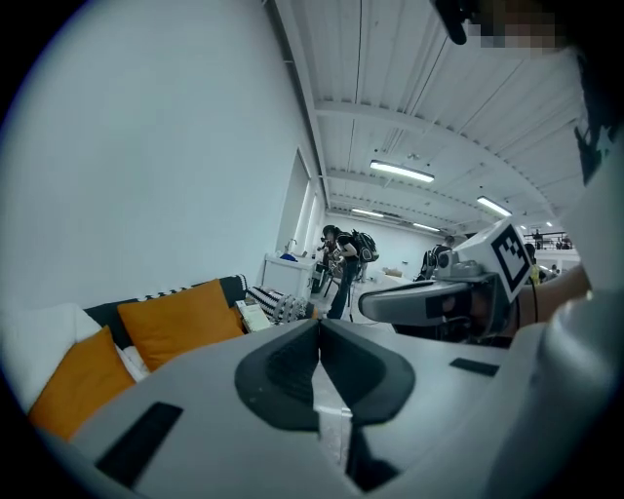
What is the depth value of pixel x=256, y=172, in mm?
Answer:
1099 mm
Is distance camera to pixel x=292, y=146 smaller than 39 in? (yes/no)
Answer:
no
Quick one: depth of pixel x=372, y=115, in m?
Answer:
1.36 m
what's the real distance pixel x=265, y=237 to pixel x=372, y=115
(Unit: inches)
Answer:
76 in
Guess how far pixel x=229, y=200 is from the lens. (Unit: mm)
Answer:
878 mm
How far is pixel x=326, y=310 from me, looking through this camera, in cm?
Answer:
232 cm
